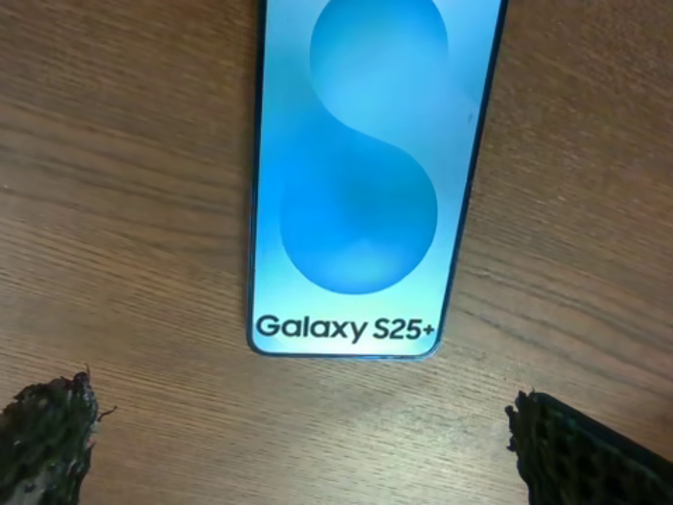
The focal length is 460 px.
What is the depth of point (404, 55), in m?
0.145
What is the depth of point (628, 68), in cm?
16.3
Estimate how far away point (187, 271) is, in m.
0.168
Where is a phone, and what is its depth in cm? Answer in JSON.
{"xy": [375, 65], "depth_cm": 14.5}
